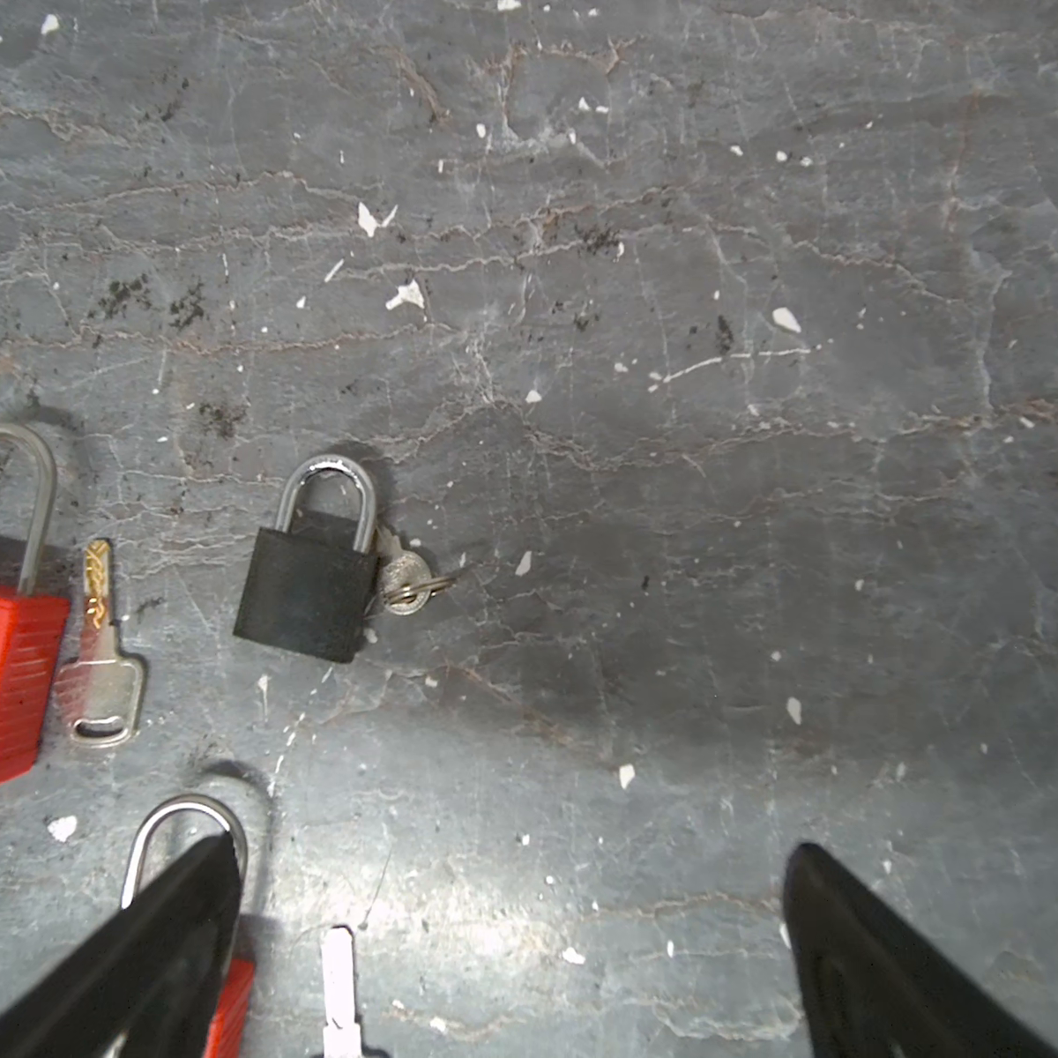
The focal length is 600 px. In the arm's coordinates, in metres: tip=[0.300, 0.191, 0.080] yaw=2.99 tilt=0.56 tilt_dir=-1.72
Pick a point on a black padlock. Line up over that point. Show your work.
Black padlock: pixel (303, 596)
Going straight down, the gripper lands at: (507, 745)
Gap right in the image ≈ -0.054 m
Gap up in the image ≈ 0.039 m
Image right, in the arm's axes = (cos(yaw), sin(yaw)) = (cos(2.99), sin(2.99)) = (-0.989, 0.151)
Image up, in the arm's axes = (-sin(yaw), cos(yaw)) = (-0.151, -0.989)
Move = gap right * image right + gap up * image up = -0.054 * (-0.989, 0.151) + 0.039 * (-0.151, -0.989) = (0.048, -0.047) m
New position = tip + move = (0.300, 0.191) + (0.048, -0.047) = (0.348, 0.144) m
Length of the move = sqrt(0.048^2 + (-0.047)^2) = 0.067 m
Already lined up (within 0.02 m)? 0.067 >= 0.02, so no
